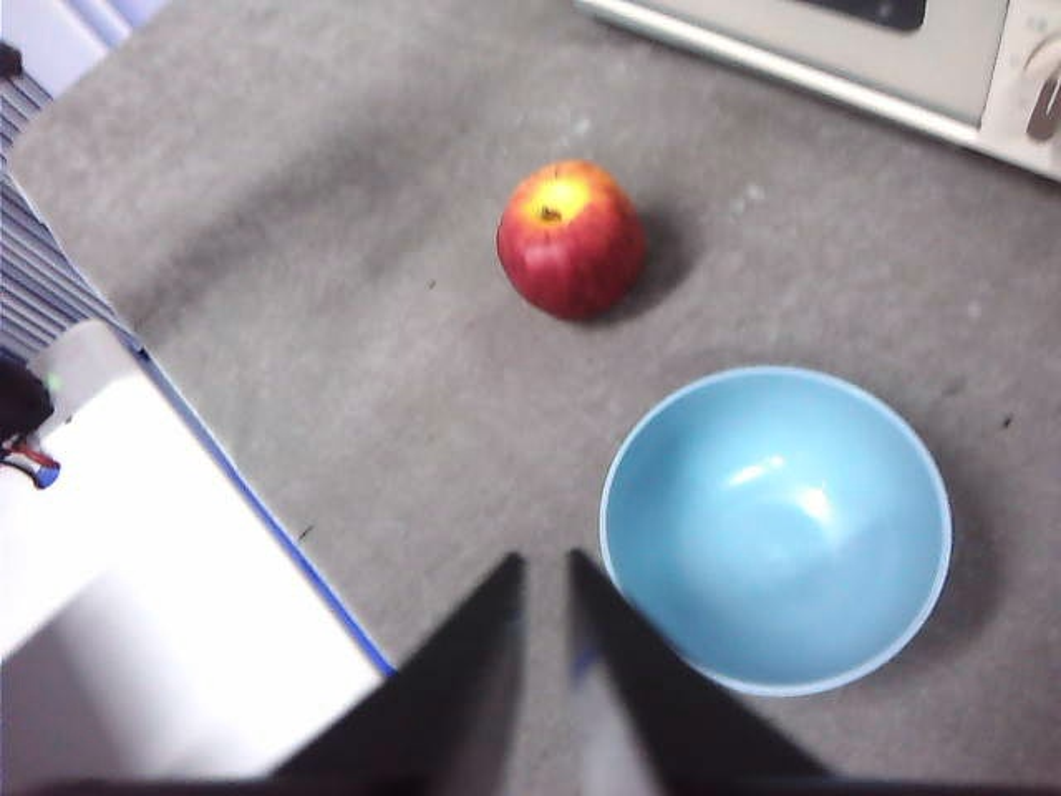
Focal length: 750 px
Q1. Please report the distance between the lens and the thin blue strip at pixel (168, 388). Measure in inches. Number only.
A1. 18.8

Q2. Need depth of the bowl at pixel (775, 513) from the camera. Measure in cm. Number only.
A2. 32.0

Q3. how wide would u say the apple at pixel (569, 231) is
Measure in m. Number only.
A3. 0.075

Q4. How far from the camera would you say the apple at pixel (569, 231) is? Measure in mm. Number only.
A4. 351

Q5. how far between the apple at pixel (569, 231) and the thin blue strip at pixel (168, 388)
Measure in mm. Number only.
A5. 291

